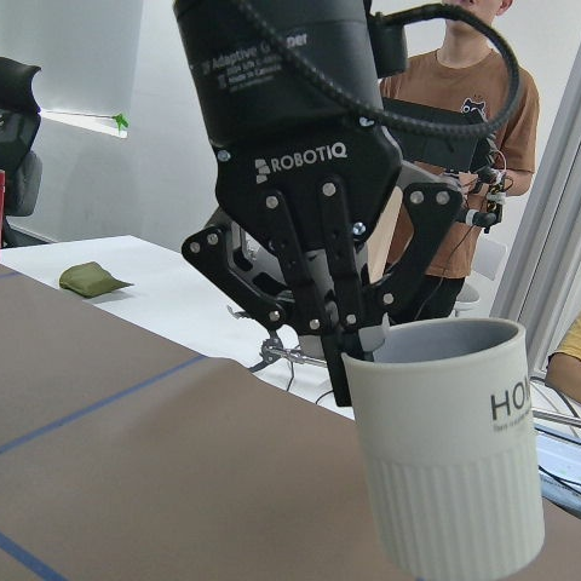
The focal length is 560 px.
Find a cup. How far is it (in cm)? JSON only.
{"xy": [442, 406], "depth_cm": 21.7}
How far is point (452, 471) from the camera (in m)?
0.222
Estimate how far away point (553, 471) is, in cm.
88.0
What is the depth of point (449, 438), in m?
0.220
